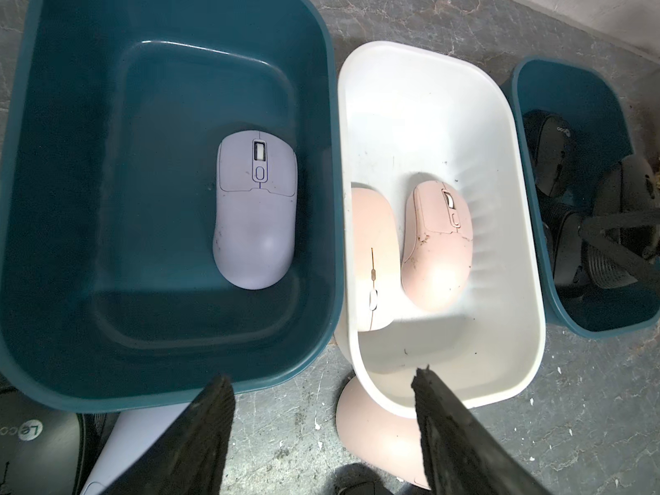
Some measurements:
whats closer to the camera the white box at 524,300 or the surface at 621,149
The white box at 524,300
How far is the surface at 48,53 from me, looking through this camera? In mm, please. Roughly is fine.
141 mm
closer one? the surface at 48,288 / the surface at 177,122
The surface at 48,288
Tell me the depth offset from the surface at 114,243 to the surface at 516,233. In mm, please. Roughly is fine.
45 mm
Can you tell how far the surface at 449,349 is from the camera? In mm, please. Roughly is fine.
255 mm
